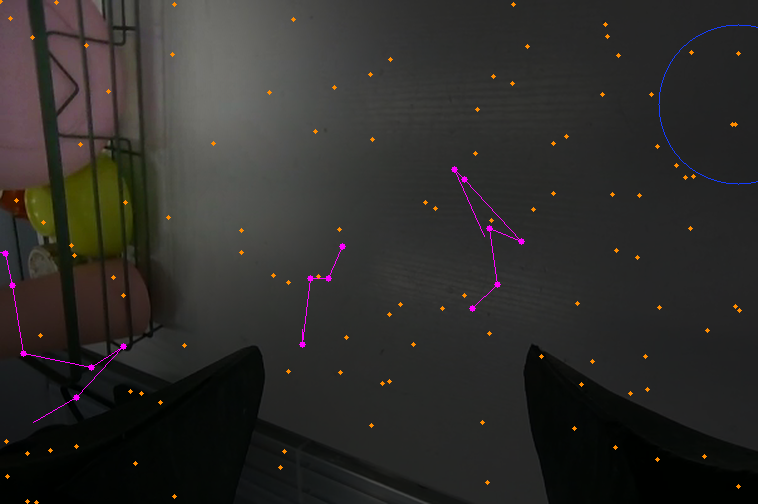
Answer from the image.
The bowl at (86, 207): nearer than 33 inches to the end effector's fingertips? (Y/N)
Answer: Y
